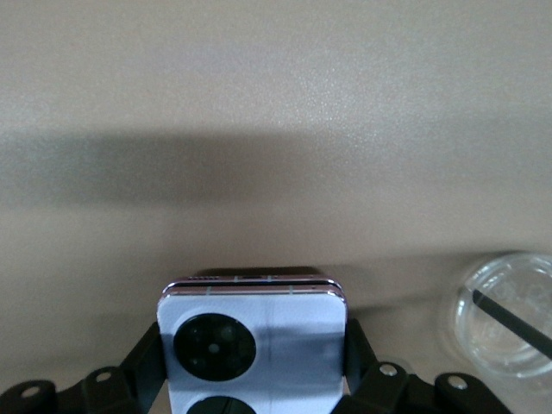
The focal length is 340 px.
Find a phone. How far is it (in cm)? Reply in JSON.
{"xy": [252, 341], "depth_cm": 12.7}
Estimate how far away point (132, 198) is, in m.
0.136
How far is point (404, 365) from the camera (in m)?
0.156
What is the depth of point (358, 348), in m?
0.124
